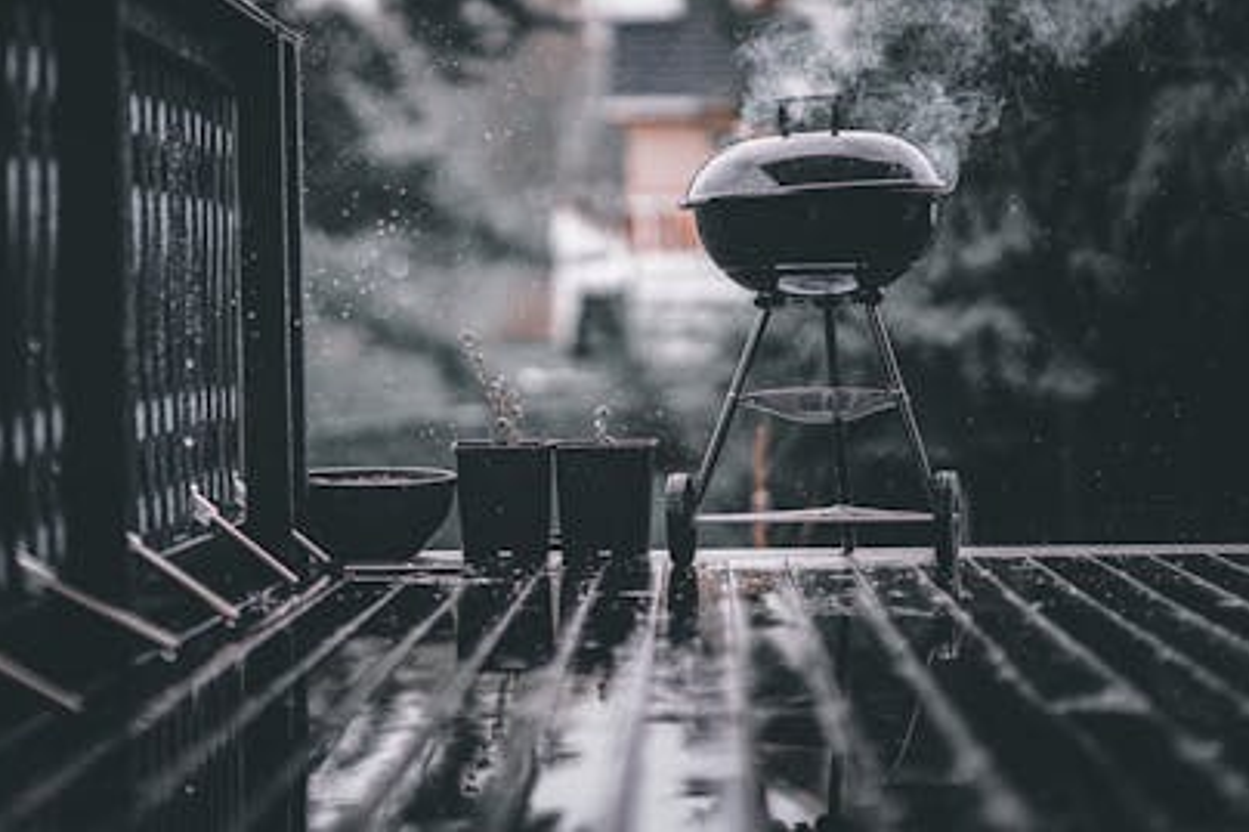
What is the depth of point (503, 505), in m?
5.289
